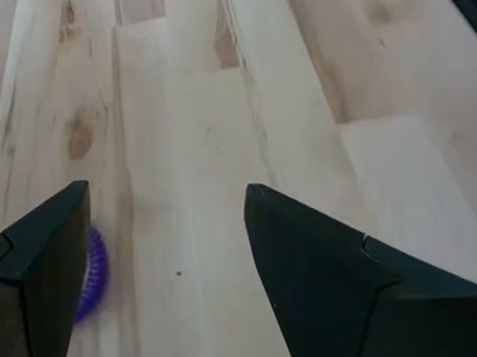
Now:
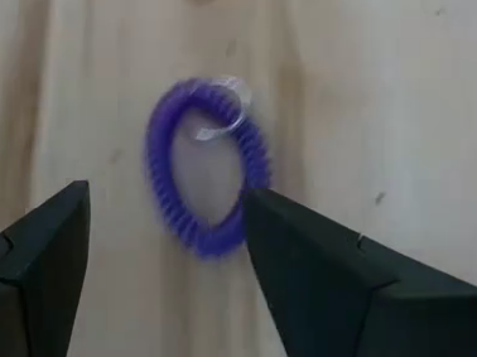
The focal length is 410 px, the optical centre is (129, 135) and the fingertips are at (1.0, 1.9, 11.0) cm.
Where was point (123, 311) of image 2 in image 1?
out of view
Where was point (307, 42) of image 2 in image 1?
[137, 178]
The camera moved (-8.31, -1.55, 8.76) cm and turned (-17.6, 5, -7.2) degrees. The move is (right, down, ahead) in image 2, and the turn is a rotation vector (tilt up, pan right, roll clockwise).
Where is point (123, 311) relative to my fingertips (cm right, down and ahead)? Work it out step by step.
In image 1: out of view, so can't triangulate
Depth by eye ≈ 13.6 cm
Right of the camera = (x - centre x) × depth / focal length = (123 - 129) × 13.6 / 410 = -0.2 cm
Down from the camera = (y - centre y) × depth / focal length = (311 - 135) × 13.6 / 410 = 5.8 cm
Offset = (right, down, depth) - fingertips = (-0.2, 5.8, 13.6) - (1.0, 1.9, 11.0) = (-1.2, 3.9, 2.6) cm
Would closing now pinch that exact spot? no
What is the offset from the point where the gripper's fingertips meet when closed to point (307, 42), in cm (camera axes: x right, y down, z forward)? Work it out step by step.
In image 1: (137, 178)
Lens distortion: small
With the camera's turn undone = (137, 178) rotated by (17.6, -5, 7.2) degrees = (103, 49)
Shift in x = 103 - 307 = -204 px
Pixels from centre = 103 - 129 = -26 px
Depth = (focal length × move right - pixels from centre × move ahead) / shift = (410 × (-8.31) - (-26) × 8.76) / (-204) = (-3407.1 - (-227.76)) / (-204) = -3179.34 / (-204) = 15.6 cm
Right of the camera = (x - centre x) × depth / focal length = (307 - 129) × 15.6 / 410 = 6.8 cm
Down from the camera = (y - centre y) × depth / focal length = (42 - 135) × 15.6 / 410 = -3.5 cm
Offset = (right, down, depth) - fingertips = (6.8, -3.5, 15.6) - (1.0, 1.9, 11.0) = (5.8, -5.4, 4.6) cm
Would closing now pinch that exact spot? no
